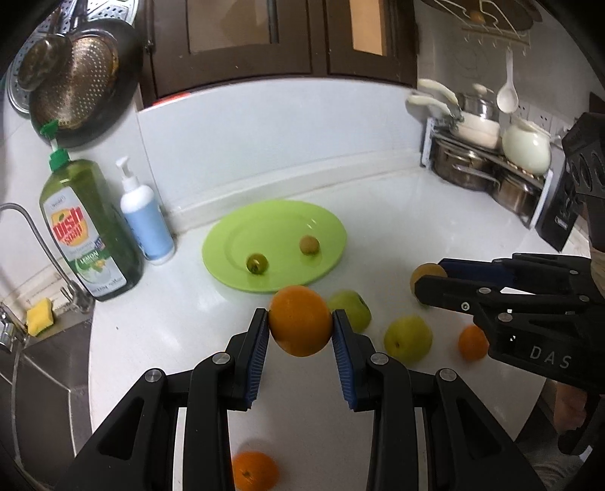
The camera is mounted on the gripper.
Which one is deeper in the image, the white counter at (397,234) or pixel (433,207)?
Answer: pixel (433,207)
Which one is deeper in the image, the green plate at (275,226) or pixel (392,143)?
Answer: pixel (392,143)
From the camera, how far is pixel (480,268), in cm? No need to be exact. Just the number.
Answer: 12
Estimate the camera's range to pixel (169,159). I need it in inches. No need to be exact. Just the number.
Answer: 13
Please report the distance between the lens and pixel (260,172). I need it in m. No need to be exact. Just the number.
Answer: 0.44
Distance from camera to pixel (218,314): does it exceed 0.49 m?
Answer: no
